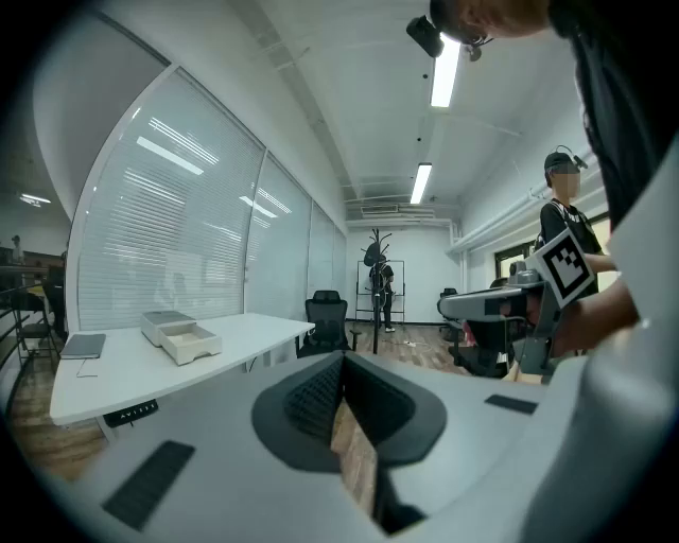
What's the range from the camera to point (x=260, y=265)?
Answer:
4.3 feet
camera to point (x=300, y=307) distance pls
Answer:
6.5 feet
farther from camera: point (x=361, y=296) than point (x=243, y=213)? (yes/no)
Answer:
yes
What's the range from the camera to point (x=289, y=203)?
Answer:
5.6 feet
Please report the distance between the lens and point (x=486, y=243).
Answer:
8.0 feet
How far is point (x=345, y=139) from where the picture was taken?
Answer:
7.0 feet
